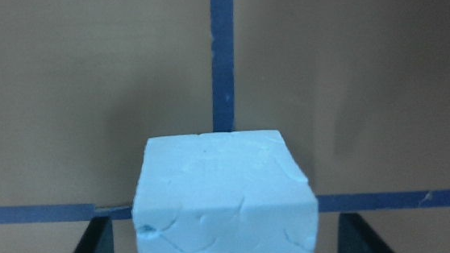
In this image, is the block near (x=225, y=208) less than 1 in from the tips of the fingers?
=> No
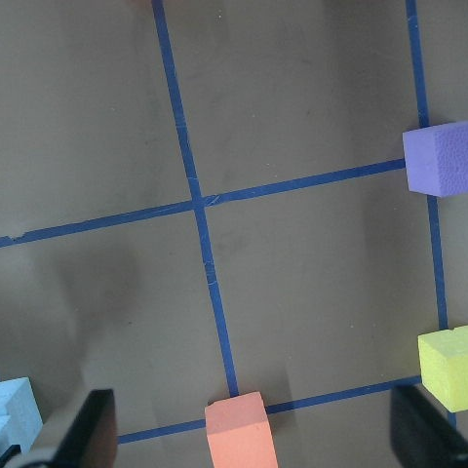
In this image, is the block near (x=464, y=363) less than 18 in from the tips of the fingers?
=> Yes
